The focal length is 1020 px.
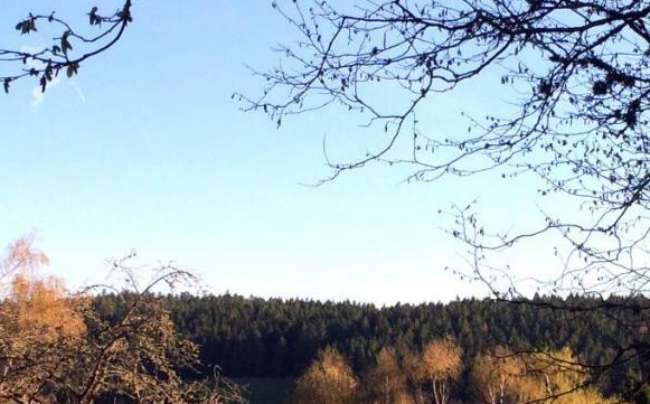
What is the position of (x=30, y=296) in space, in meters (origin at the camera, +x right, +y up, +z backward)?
(-9.03, -2.96, -33.30)

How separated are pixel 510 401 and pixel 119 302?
697 inches

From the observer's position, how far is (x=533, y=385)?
19.8 meters

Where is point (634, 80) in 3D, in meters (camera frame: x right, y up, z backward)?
(1.23, 0.49, -3.94)

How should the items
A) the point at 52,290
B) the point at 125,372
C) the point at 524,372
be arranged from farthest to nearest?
the point at 52,290, the point at 125,372, the point at 524,372

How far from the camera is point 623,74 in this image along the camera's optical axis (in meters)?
3.94

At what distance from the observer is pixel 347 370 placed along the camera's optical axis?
45216mm

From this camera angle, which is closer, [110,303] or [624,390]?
[624,390]

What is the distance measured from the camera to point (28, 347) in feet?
56.1

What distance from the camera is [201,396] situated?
17260 millimetres

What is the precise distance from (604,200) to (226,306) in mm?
73174

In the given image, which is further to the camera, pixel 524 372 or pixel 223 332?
pixel 223 332

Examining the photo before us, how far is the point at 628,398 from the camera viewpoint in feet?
14.0

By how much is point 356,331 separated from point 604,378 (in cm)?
5971

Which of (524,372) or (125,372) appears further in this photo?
(125,372)

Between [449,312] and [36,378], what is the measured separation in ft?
130

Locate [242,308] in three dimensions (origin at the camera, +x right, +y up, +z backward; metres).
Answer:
(-5.81, -7.66, -74.56)

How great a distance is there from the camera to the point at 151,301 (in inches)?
691

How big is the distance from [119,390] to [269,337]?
4861 cm

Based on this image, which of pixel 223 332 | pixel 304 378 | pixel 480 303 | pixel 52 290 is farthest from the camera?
pixel 223 332

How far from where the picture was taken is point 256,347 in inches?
2565

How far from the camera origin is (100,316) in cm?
1803

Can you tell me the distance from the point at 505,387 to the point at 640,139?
2691 centimetres
